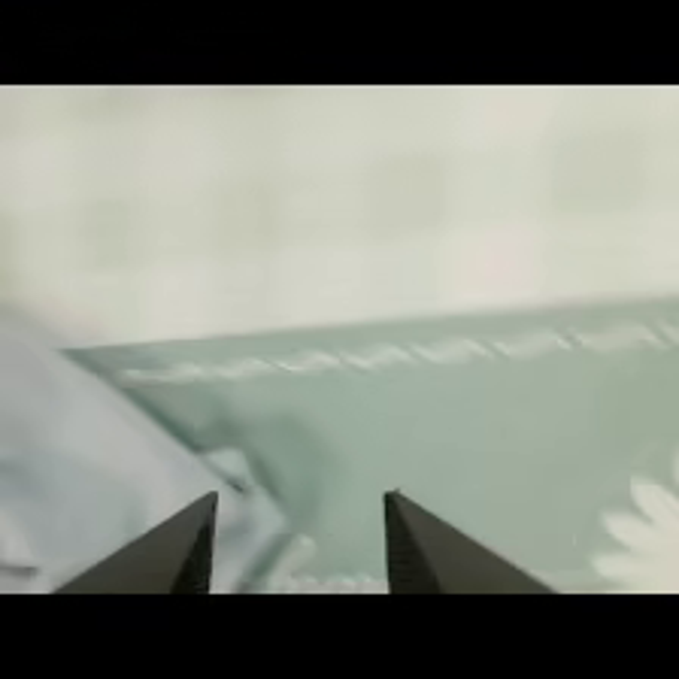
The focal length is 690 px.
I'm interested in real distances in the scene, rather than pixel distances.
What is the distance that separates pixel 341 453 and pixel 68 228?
19.7cm

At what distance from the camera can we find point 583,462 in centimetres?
31.8

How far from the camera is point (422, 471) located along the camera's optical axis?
34.1cm

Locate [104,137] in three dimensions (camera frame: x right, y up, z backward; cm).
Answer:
(-10.3, 12.9, -37.5)

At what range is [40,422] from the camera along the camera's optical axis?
403 millimetres

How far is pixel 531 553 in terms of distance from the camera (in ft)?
1.085

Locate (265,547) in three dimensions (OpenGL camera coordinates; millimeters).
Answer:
(-16, -91, -371)

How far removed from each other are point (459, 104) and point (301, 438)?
17.6 cm

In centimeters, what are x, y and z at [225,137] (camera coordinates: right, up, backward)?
(-3.5, 12.2, -35.5)

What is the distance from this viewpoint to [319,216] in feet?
1.128

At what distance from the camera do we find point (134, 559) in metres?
0.145

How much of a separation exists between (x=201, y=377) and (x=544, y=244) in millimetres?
183

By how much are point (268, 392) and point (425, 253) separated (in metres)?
0.106

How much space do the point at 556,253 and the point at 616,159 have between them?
1.78 inches

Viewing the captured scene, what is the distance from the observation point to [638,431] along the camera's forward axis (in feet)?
1.012

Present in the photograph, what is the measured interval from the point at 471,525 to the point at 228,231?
0.192 meters

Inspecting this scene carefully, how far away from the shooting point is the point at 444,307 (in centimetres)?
32.9

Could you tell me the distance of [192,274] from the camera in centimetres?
36.8
